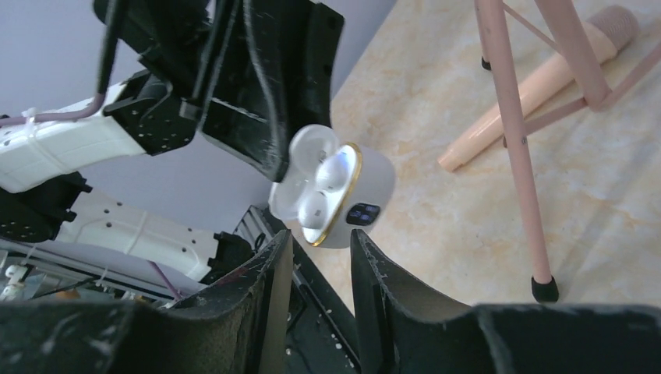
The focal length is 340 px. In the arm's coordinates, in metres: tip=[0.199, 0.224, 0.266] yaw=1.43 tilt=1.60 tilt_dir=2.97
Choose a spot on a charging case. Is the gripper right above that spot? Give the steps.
Charging case: pixel (356, 202)
Going straight down, the gripper lands at: (327, 239)
Gap right in the image ≈ 0.018 m
Gap up in the image ≈ 0.011 m
Image right, in the arm's axes = (cos(yaw), sin(yaw)) = (cos(1.43), sin(1.43)) = (0.140, 0.990)
Image up, in the arm's axes = (-sin(yaw), cos(yaw)) = (-0.990, 0.140)
Move = gap right × image right + gap up × image up = 0.018 × (0.140, 0.990) + 0.011 × (-0.990, 0.140) = (-0.008, 0.019) m
New position = tip + move = (0.199, 0.224) + (-0.008, 0.019) = (0.191, 0.243) m
Length of the move = √((-0.008)² + 0.019²) = 0.021 m
Lined up (within 0.02 m)? 0.021 ≥ 0.02, so no
